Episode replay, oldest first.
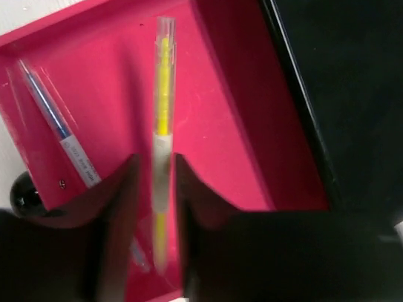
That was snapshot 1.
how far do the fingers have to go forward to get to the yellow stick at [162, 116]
1.5 cm

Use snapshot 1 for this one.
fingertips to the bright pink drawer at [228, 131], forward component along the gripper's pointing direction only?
3.5 cm

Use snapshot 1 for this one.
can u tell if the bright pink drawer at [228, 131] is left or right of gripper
right

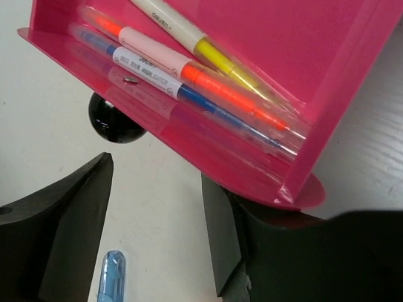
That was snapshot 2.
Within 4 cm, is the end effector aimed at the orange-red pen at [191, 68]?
nope

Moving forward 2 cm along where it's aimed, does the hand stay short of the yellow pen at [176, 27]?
yep

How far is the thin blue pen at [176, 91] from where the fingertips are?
4.3 cm

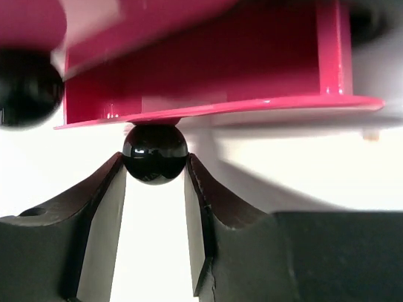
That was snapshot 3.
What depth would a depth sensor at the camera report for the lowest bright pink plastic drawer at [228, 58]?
13.2 cm

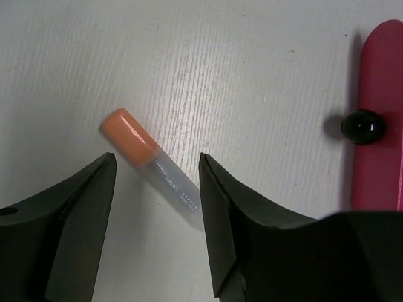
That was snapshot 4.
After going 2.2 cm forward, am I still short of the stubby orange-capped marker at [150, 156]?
yep

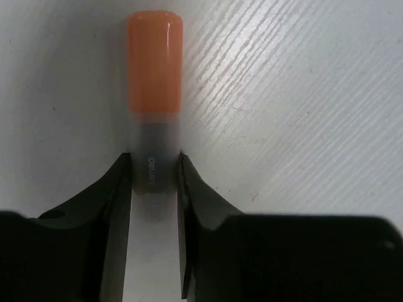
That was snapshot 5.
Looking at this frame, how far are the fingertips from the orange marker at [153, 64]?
5.2 cm

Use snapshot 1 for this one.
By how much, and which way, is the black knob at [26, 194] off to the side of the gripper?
7.3 cm left

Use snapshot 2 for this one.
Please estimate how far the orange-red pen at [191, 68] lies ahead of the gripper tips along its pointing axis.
1.3 cm

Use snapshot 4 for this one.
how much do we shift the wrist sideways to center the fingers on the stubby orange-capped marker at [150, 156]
0.8 cm left

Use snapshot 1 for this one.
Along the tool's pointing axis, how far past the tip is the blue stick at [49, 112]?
3.5 cm

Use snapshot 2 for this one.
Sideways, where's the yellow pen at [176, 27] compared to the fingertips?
0.9 cm right

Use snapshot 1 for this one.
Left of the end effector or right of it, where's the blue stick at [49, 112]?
left

